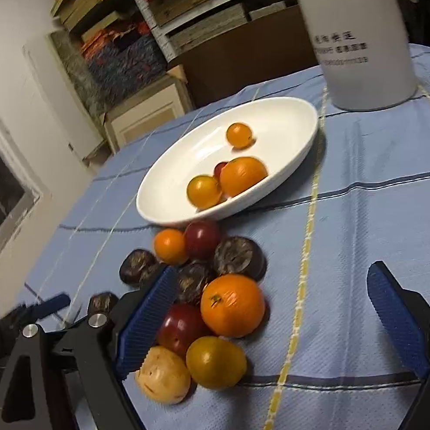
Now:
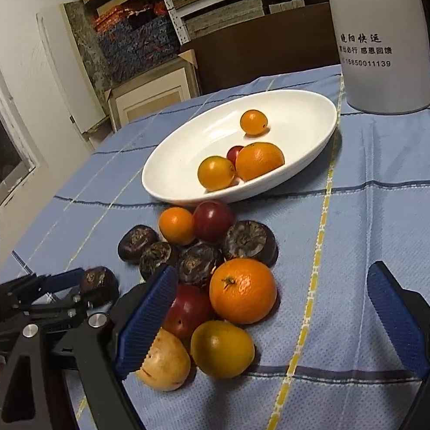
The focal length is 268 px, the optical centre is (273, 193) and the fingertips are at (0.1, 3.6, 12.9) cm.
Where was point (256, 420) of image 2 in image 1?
[251, 428]
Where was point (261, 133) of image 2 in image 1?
[247, 145]
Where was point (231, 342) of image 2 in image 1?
[224, 356]
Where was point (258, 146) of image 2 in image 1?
[240, 161]
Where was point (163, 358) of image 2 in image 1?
[163, 374]
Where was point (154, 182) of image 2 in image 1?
[148, 206]
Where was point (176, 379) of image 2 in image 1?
[177, 393]
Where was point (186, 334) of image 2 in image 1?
[182, 350]
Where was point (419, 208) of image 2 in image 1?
[406, 205]
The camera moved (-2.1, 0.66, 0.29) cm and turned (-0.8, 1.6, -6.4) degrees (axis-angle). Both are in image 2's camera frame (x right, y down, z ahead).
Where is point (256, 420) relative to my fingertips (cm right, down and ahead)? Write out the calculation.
In image 1: (251, 428)
Lens distortion: too large to triangulate
Depth ≈ 11.0 cm
Right of the camera ≈ -0.9 cm
Down from the camera ≈ 12.8 cm
From the fingertips = (right, down, depth) - fingertips = (-0.9, 12.8, 11.0) - (0.1, 3.6, 12.9) = (-1.0, 9.2, -1.9) cm
Between the fingers? no
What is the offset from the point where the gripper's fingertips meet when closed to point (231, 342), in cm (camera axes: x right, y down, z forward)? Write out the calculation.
In image 1: (224, 356)
Lens distortion: too large to triangulate
Depth ≈ 12.9 cm
Right of the camera ≈ -2.3 cm
Down from the camera ≈ 8.2 cm
From the fingertips = (right, down, depth) - fingertips = (-2.3, 8.2, 12.9) - (0.1, 3.6, 12.9) = (-2.4, 4.6, 0.0) cm
Between the fingers? no
